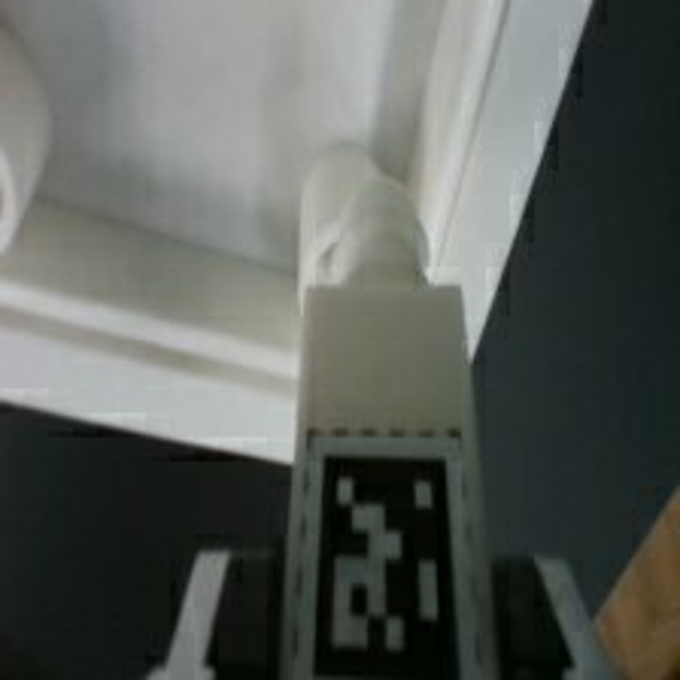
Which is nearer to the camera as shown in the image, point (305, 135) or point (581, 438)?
point (305, 135)

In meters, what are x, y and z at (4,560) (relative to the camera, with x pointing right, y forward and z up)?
(-0.168, 0.236, -0.063)

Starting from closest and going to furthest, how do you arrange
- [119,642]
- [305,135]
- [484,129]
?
[484,129] → [305,135] → [119,642]

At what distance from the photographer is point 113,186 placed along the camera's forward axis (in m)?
0.16

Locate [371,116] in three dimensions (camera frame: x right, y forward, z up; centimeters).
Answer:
(0.9, 15.8, 4.1)

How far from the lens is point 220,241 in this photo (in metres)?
0.17

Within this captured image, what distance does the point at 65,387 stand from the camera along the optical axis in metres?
0.16

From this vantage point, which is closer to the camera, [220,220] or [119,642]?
[220,220]

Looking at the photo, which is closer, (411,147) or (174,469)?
(411,147)

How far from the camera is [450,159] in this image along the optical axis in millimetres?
138

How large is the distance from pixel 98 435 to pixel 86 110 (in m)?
0.09

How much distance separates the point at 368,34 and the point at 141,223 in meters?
0.09

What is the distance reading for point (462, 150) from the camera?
0.14 meters

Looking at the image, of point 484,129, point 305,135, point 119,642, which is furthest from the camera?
point 119,642

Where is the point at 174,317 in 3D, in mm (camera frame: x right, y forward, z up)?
(-55, 155, 3)

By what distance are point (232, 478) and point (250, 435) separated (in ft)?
0.18

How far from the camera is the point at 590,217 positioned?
181mm

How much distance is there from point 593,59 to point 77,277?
17.1 centimetres

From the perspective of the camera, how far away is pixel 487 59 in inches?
5.01

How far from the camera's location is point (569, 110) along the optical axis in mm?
164

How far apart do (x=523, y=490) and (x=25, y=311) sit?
21.5 cm

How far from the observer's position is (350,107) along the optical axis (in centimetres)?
15.7

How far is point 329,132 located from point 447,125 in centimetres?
4.1
